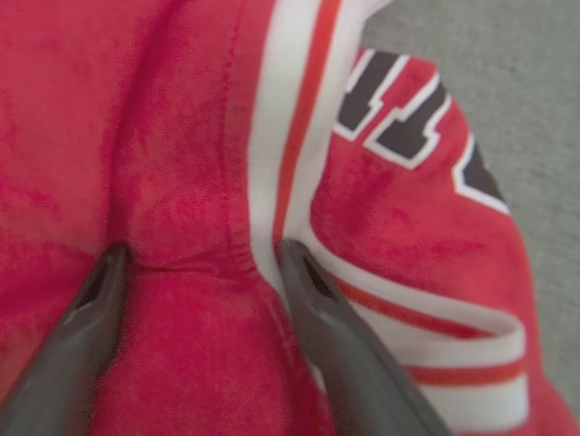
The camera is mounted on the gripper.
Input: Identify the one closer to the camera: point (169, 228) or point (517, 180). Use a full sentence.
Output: Of point (169, 228) and point (517, 180), nearest the camera position is point (169, 228).
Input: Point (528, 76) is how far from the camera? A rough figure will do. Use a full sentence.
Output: The depth of point (528, 76) is 0.12 metres.
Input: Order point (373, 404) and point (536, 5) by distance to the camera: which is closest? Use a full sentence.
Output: Of point (373, 404) and point (536, 5), the lower depth value goes to point (373, 404).
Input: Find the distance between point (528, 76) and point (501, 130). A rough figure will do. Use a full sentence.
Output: Measured in 3D, the distance from point (528, 76) to point (501, 130) is 0.02 metres.
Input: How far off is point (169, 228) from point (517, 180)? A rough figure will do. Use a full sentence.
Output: The estimated distance from point (169, 228) to point (517, 180) is 0.09 metres.
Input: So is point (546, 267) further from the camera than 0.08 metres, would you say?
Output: yes
